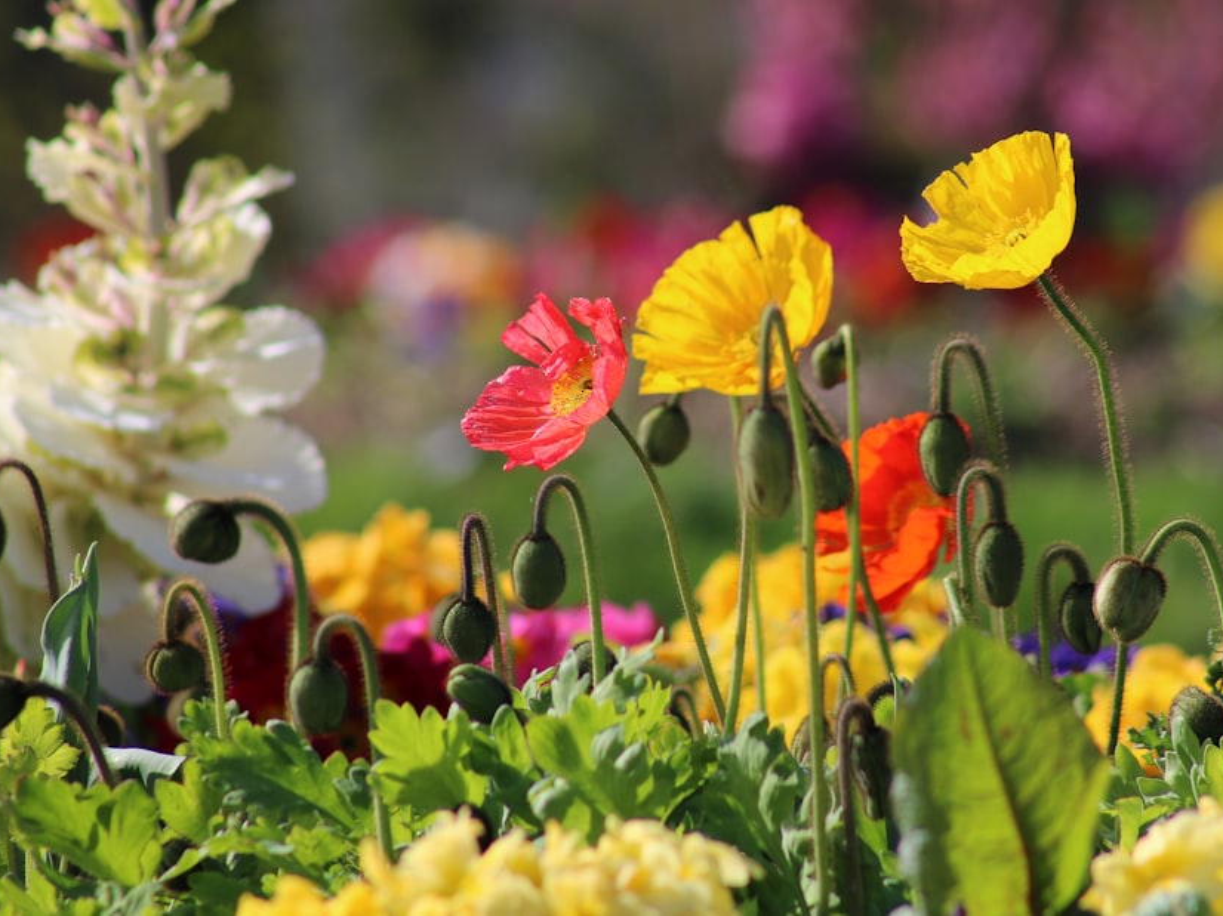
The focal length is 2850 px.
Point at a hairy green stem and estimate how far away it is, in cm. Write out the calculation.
Position in the image: (675, 564)
Edges: (616, 413), (723, 718)
Size in pixels = sqrt((723 - 616)^2 + (718 - 413)^2) = 323 px
Physical size: about 6.2 cm
Depth = focal length * physical size / size in pixels = 2850 * 6.2 / 323 = 54.7 cm
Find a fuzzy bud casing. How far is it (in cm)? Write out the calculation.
Position in the image: (766, 460)
Edges: (764, 404), (770, 517)
Size in pixels = sqrt((770 - 764)^2 + (517 - 404)^2) = 113 px
Physical size: about 2.0 cm
Depth = focal length * physical size / size in pixels = 2850 * 2.0 / 113 = 50.4 cm
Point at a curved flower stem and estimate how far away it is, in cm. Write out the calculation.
Position in the image: (856, 527)
Edges: (844, 326), (898, 702)
Size in pixels = sqrt((898 - 844)^2 + (702 - 326)^2) = 380 px
Physical size: about 7.4 cm
Depth = focal length * physical size / size in pixels = 2850 * 7.4 / 380 = 55.5 cm
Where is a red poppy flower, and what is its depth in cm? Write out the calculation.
Position in the image: (889, 517)
Edges: (880, 608), (903, 416)
Size in pixels = sqrt((903 - 880)^2 + (608 - 416)^2) = 193 px
Physical size: about 4.1 cm
Depth = focal length * physical size / size in pixels = 2850 * 4.1 / 193 = 60.5 cm
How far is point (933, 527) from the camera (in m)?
0.59
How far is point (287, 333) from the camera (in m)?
0.73
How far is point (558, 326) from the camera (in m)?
0.56
